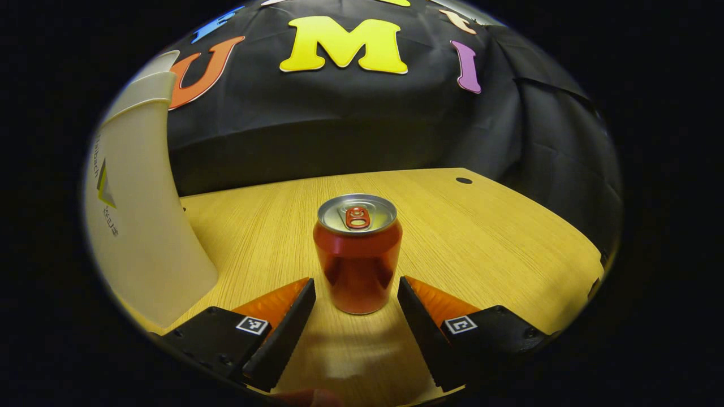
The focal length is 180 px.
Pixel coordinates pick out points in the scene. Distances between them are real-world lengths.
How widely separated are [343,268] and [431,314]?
0.211ft

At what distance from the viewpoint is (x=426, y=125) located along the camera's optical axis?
464mm

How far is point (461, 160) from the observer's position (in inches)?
22.95

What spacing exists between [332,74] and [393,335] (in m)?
0.550

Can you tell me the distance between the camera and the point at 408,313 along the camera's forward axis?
10.7 cm

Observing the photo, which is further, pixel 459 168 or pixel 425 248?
pixel 459 168

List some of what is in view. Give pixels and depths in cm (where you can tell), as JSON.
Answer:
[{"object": "white garbage bin", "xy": [136, 226]}, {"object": "pop can", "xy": [357, 251], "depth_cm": 10.1}, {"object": "wooden desktop", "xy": [498, 237], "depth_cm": 23.4}]

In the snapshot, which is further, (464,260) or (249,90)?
(249,90)

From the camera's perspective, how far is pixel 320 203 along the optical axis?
0.352 m

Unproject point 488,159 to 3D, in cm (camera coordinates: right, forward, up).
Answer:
(52.0, 57.6, 22.8)

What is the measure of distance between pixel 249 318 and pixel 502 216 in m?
0.421

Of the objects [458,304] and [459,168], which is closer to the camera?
[458,304]

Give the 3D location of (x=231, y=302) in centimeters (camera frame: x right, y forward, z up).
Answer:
(-14.5, 13.6, -11.9)

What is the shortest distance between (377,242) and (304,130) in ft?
1.324

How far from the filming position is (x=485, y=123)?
504 mm

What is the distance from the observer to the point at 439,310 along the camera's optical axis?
0.086 metres

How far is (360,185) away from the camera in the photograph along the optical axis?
0.439 meters

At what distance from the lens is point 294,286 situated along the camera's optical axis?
4.86 inches
